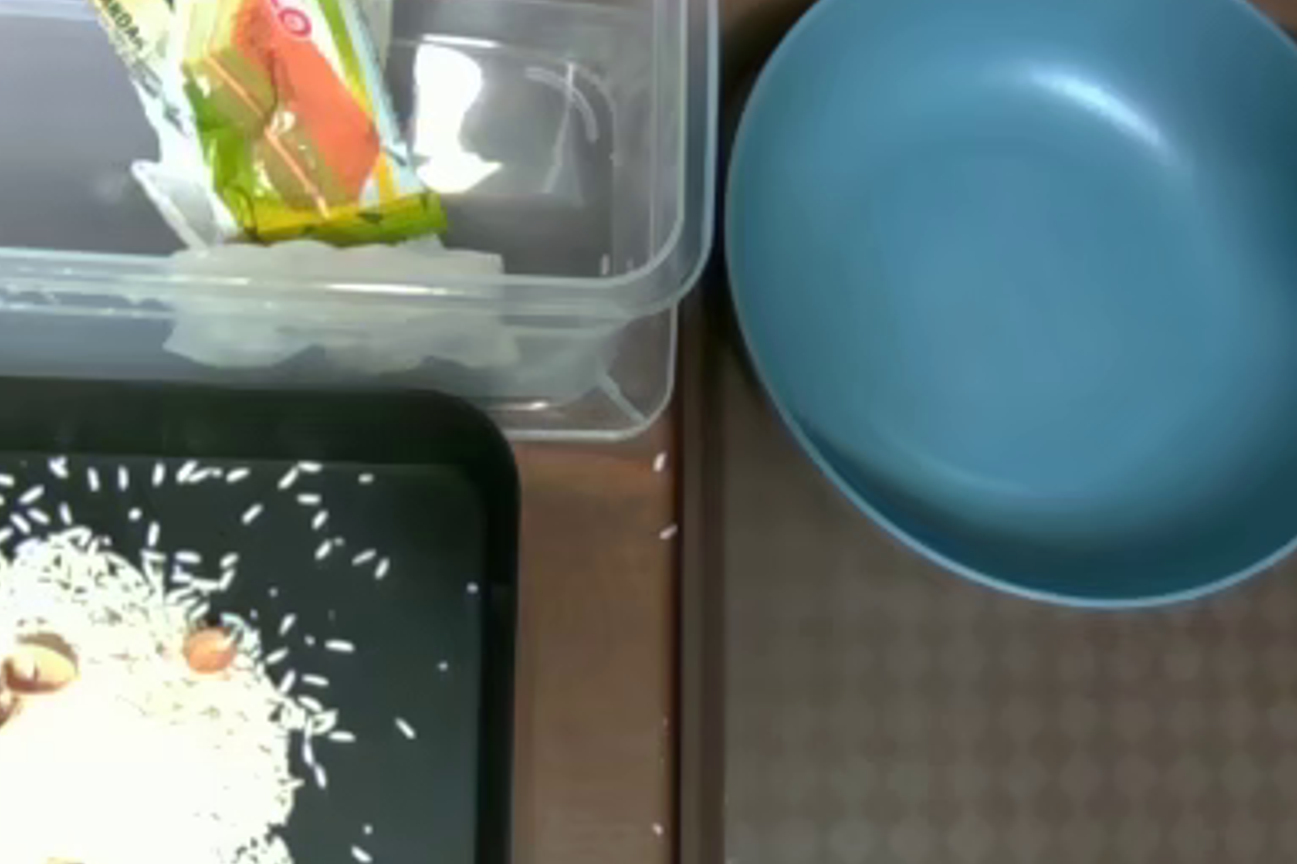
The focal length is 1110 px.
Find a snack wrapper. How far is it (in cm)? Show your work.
Location: (231, 22)
Opposite edges: (157, 131), (371, 45)
Size in pixels = sqrt((371 - 157)^2 + (131 - 45)^2) = 231 px
True size: about 5.6 cm
Depth = focal length * true size / size in pixels = 1110 * 5.6 / 231 = 26.9 cm
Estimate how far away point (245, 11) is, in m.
0.250
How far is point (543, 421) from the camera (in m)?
0.323
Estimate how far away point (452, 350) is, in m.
0.274
